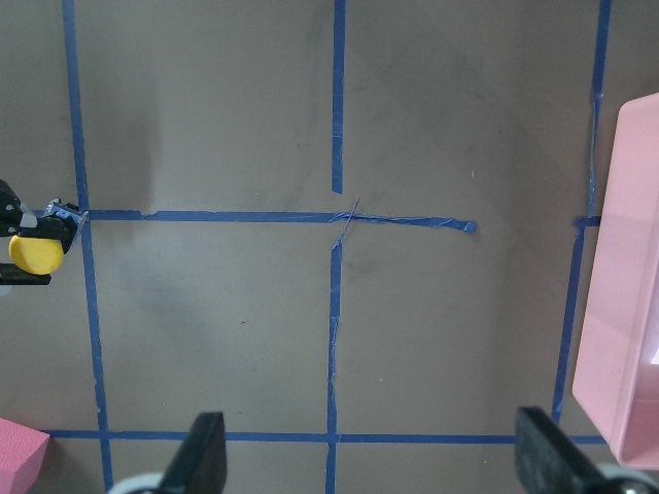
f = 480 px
Which is closer to the camera if you compare the point at (27,269) and the point at (239,186)? Answer: The point at (27,269) is closer.
Work out how far the point at (234,287) is from the camera's viewpoint. Answer: Roughly 0.474 m.
Is the point at (144,424) more distant from the camera than 0.6 m? Answer yes or no. Answer: no
What distance is the point at (178,111) from the camera at? Answer: About 0.440 m from the camera.
What distance separates the point at (194,366) from the camera? Answer: 0.491 m or so.
Give the depth of the point at (413,382) relative to the camera. Answer: It's roughly 0.494 m from the lens.
